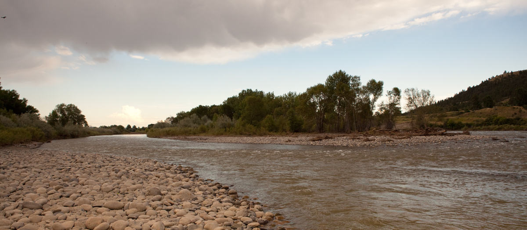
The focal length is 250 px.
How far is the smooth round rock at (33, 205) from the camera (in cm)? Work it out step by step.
Edges: (22, 205), (42, 205)
Real span ≈ 34.7 cm
Span in the image = 42 - 22 = 20 px
Depth = focal length × real span / span in the image = 250 × 34.7 / 20 = 433.8 cm
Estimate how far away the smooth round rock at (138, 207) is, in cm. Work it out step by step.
Edges: (129, 205), (146, 208)
Real span ≈ 33.2 cm
Span in the image = √((146 - 129)² + (208 - 205)²) = 17 px
Depth = focal length × real span / span in the image = 250 × 33.2 / 17 = 488.2 cm
